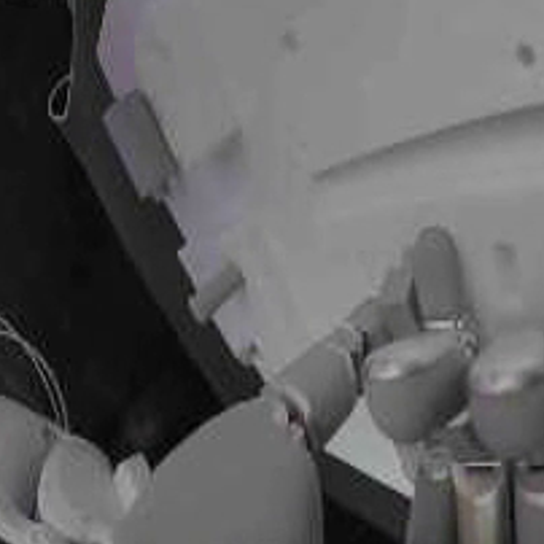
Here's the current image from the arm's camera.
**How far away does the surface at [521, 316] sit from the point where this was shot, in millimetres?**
99

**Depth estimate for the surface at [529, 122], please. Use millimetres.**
80

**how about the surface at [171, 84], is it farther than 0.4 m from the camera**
no

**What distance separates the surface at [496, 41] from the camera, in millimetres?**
73

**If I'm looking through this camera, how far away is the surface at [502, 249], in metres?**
0.096

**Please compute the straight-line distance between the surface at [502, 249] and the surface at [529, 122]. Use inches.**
1.3

